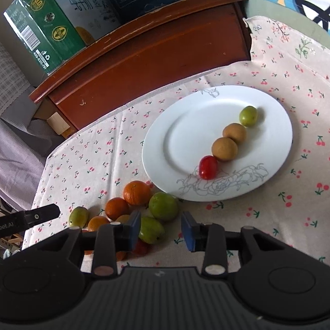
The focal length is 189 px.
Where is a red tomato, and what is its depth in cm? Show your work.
Location: (208, 167)
Opposite edges: (207, 180), (208, 155)
Apparent size = √((208 - 207)² + (180 - 155)²) = 25 px
True size ≈ 2.7 cm
Depth = focal length · true size / apparent size = 189 · 2.7 / 25 = 20.4 cm
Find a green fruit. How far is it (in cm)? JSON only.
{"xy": [248, 115], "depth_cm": 20.7}
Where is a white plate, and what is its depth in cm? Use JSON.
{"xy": [157, 152], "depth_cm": 26.0}
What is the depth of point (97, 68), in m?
0.32
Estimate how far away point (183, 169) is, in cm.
22.8
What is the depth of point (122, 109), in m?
0.39
